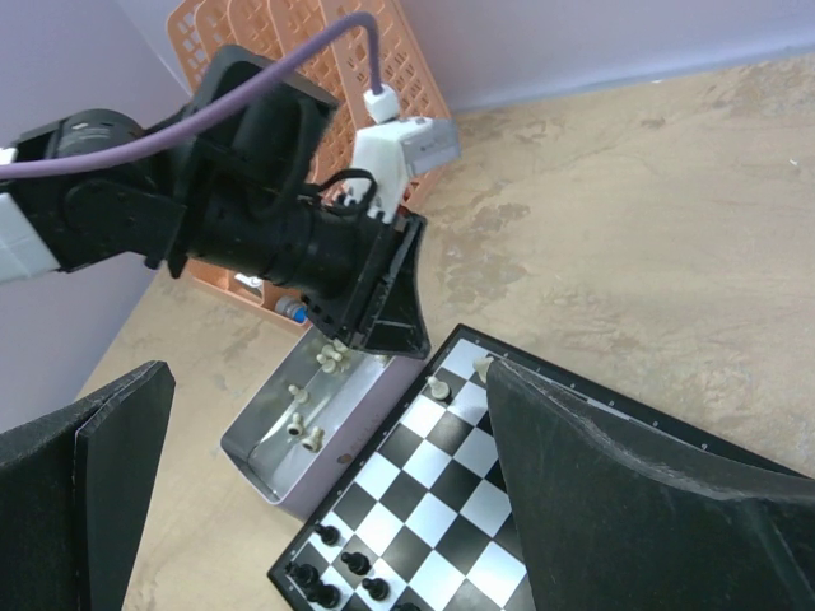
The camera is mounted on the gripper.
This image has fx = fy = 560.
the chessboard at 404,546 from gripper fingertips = 324 millimeters.
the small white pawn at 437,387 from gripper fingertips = 356 millimeters.
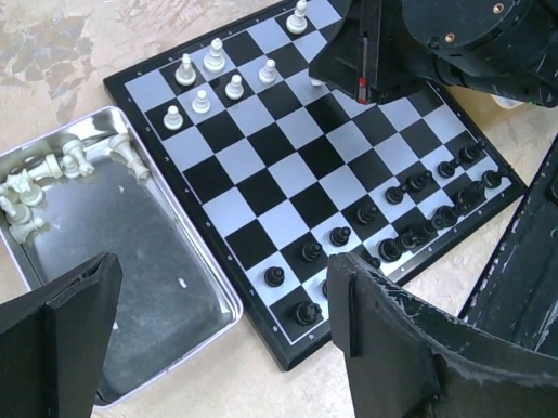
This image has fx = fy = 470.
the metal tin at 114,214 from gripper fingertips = 249 millimeters.
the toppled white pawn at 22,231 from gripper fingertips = 259 millimeters.
